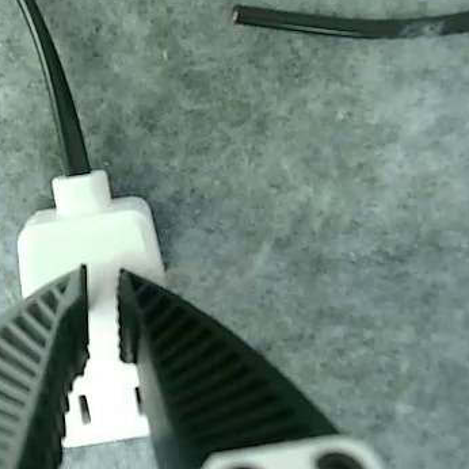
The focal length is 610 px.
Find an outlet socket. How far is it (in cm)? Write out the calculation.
Position in the image: (92, 236)
Opposite edges: (76, 177), (118, 439)
Size in pixels = √((118 - 76)² + (439 - 177)²) = 265 px
Actual size ≈ 5.5 cm
Distance from the camera = focal length × actual size / size in pixels = 610 × 5.5 / 265 = 12.7 cm
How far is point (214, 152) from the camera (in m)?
0.122
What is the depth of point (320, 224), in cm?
12.5
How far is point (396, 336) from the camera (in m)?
0.130
